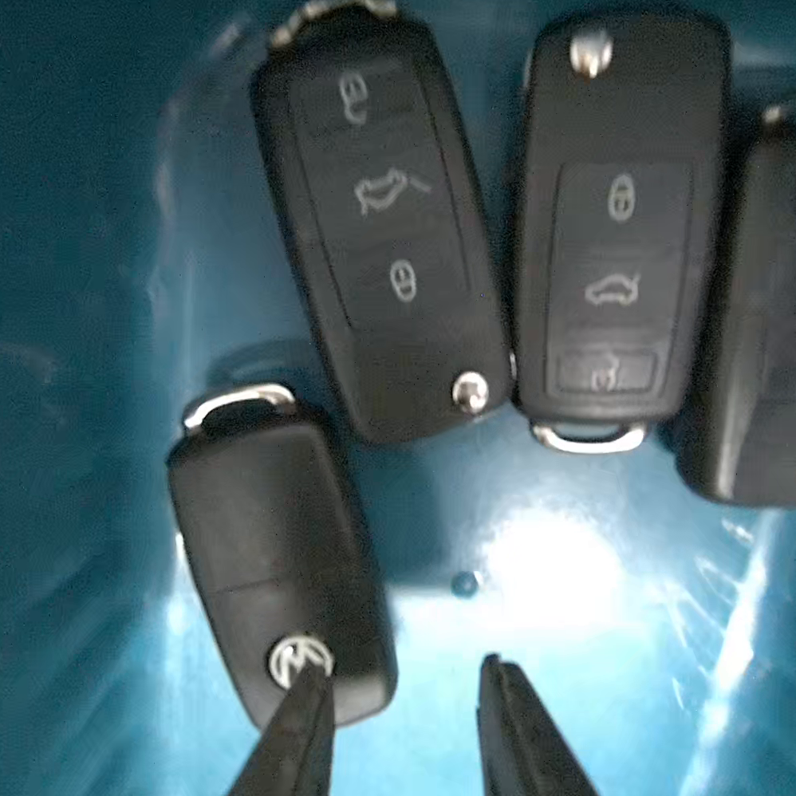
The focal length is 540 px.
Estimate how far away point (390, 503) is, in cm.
11.2
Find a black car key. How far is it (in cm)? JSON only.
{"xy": [362, 140], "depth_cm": 8.2}
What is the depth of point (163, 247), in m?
0.097
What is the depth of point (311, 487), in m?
0.092
